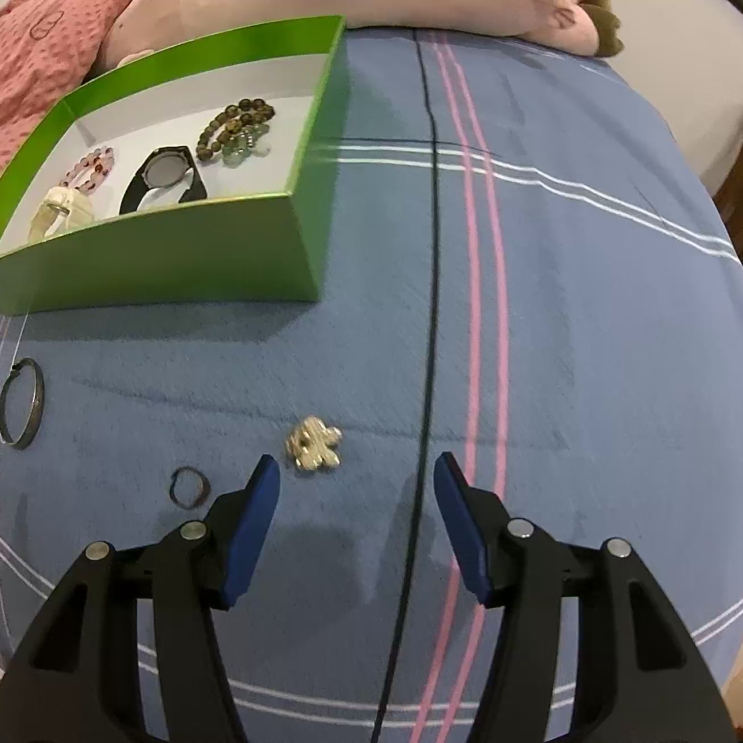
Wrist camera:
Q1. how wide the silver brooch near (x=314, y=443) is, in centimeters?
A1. Around 2.3 centimeters.

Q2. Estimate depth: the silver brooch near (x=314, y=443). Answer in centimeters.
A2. Around 14.3 centimeters.

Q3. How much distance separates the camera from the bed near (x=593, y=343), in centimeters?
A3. Around 15.7 centimeters.

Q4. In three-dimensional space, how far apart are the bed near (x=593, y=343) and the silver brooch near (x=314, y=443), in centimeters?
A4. Around 15.0 centimeters.

